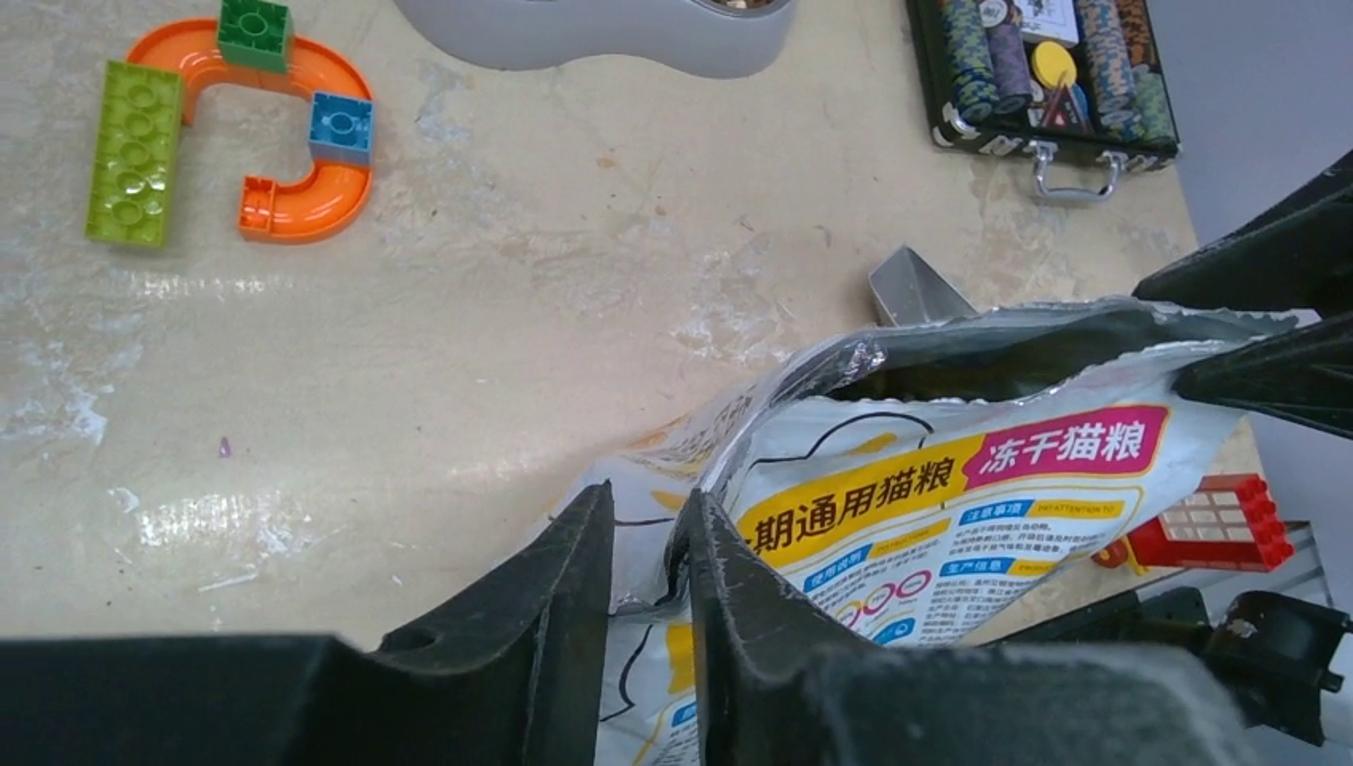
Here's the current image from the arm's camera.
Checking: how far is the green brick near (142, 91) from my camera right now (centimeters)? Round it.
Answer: 36 cm
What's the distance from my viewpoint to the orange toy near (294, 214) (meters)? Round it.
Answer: 0.39 m
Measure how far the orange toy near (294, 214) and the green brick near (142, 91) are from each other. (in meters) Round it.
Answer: 0.09 m
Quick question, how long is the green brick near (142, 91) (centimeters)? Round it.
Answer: 10 cm
